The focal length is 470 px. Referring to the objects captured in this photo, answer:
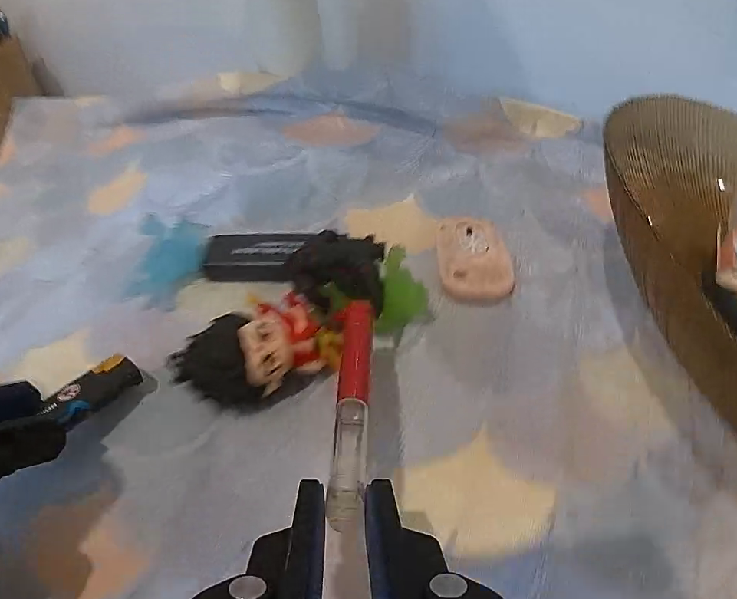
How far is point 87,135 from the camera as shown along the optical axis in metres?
0.353

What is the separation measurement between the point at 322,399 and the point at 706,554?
0.160 m

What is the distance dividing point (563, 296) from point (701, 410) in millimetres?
82

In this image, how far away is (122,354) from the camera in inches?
7.57

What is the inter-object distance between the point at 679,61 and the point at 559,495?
0.326m

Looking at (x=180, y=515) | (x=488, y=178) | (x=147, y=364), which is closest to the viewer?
(x=180, y=515)

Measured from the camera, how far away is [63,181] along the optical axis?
31.3cm

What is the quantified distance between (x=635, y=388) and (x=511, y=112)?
0.195m

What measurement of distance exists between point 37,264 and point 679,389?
1.158ft

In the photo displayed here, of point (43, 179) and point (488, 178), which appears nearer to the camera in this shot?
point (488, 178)

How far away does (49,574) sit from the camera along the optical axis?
122mm

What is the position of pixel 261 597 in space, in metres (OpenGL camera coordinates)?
(-0.018, -0.050, -0.067)

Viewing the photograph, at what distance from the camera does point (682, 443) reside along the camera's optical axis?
5.98 inches

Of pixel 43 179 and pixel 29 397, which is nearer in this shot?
pixel 29 397

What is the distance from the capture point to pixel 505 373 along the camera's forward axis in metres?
0.179

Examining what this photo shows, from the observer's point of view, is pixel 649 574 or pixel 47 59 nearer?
pixel 649 574

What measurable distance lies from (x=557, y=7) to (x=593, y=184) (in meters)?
0.143

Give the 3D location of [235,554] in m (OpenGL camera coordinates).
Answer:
(-0.043, -0.082, -0.133)

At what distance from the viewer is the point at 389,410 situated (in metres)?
0.169

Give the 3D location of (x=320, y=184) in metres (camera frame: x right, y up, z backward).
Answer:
(-0.026, 0.064, -0.255)

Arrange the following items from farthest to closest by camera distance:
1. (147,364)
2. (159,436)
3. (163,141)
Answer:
(163,141), (147,364), (159,436)

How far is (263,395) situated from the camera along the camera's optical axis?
0.169 meters

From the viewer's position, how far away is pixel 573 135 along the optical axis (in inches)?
11.06
